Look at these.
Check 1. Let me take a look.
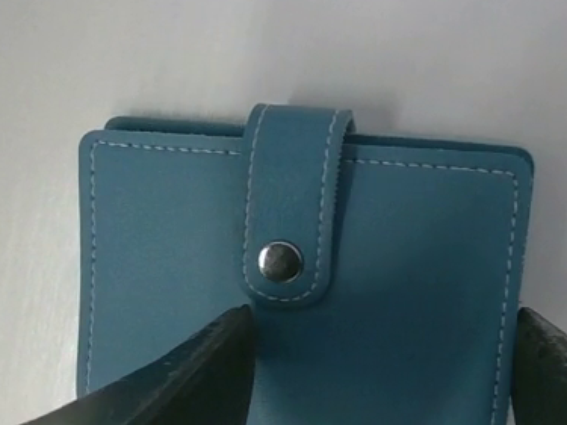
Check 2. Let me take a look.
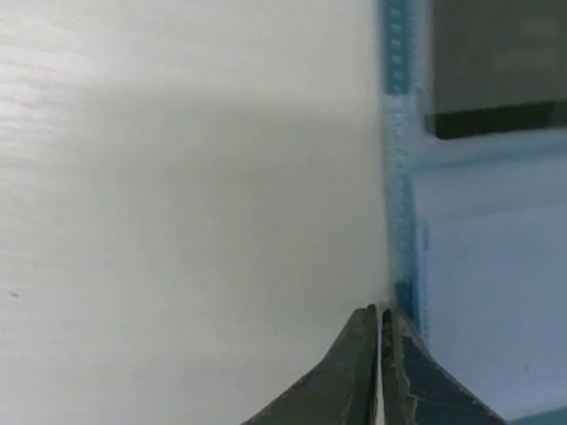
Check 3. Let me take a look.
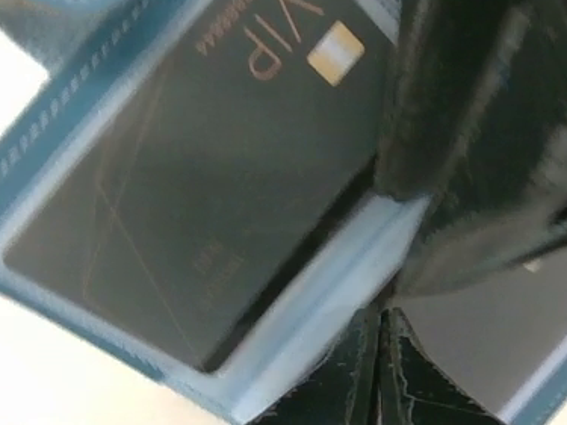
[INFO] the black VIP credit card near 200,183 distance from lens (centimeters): 14.1
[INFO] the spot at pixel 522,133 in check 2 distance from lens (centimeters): 13.6
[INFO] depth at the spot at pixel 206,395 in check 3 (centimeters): 15.4
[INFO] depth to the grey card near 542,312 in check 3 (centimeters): 16.8
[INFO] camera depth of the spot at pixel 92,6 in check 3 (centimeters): 12.4
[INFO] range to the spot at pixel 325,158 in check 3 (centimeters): 14.5
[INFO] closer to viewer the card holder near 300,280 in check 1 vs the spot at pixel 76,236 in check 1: card holder near 300,280 in check 1
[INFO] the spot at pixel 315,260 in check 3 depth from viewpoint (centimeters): 15.0
